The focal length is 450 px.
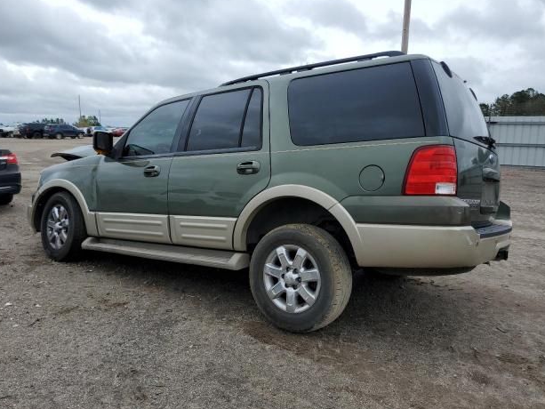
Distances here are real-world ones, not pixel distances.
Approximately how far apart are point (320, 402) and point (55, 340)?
6.21 feet

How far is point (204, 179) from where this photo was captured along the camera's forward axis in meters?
3.79

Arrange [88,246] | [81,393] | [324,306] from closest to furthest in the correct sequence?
[81,393], [324,306], [88,246]

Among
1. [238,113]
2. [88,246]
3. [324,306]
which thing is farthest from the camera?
[88,246]

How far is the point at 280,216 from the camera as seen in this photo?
3.64 m

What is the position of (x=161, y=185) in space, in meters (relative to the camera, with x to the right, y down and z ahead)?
(-1.01, -0.17, 4.11)

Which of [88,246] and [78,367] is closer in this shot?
[78,367]

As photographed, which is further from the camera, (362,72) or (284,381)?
(362,72)

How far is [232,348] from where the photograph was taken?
3092mm

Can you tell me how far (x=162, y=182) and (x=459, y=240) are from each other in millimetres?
2557

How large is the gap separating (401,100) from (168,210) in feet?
7.23

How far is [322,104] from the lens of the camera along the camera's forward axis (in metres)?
3.33

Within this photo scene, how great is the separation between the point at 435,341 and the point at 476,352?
0.91 feet

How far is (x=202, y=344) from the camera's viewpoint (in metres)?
3.14

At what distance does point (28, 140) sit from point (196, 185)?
4549 centimetres

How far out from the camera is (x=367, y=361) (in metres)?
2.97

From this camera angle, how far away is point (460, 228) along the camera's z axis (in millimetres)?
2785

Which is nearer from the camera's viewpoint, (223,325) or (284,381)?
(284,381)

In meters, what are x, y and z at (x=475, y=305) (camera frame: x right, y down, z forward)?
(1.83, 0.91, 4.07)

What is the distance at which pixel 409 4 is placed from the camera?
11463 mm

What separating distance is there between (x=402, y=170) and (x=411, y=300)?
1767mm

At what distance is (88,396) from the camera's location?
2475 millimetres

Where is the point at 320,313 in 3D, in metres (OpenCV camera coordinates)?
(0.33, 0.75, 3.11)
